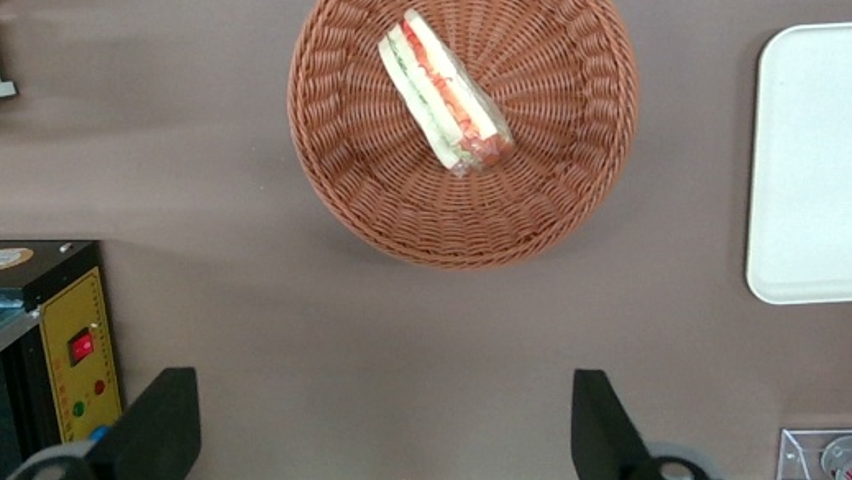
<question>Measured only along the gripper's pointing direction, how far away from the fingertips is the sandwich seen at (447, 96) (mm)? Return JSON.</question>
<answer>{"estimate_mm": 338}</answer>
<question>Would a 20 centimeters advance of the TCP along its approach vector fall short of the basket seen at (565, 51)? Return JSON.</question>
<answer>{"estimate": true}</answer>
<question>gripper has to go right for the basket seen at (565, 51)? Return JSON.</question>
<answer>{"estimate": true}</answer>
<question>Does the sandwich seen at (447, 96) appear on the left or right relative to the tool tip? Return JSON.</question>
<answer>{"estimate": "right"}</answer>
